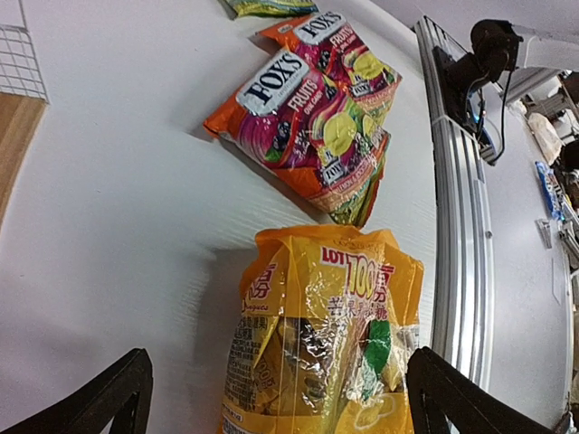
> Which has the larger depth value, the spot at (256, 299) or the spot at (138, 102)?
The spot at (138, 102)
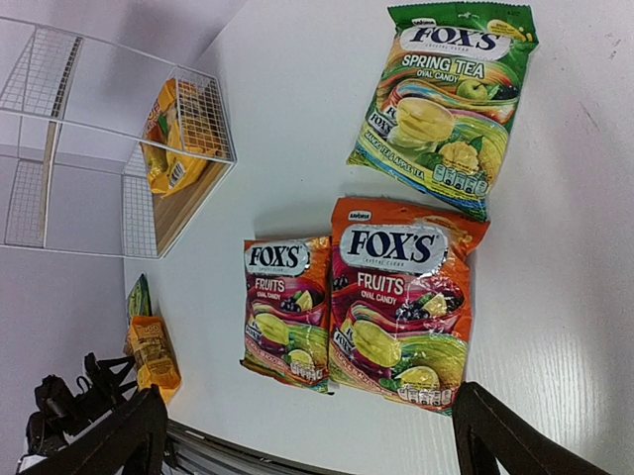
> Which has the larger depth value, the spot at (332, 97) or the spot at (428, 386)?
The spot at (332, 97)
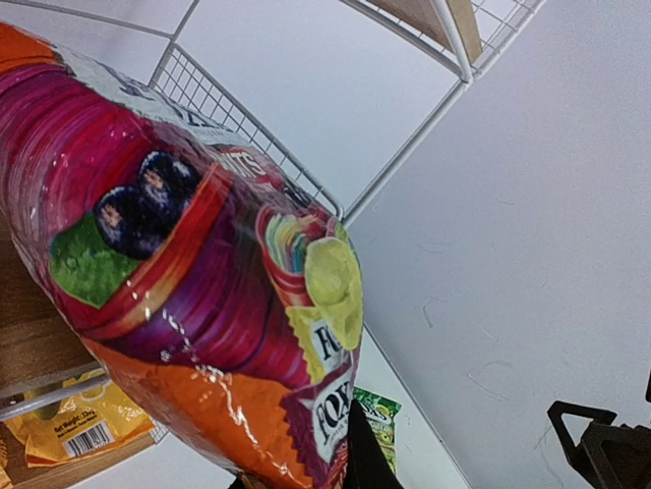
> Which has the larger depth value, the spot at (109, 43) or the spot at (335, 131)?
The spot at (335, 131)
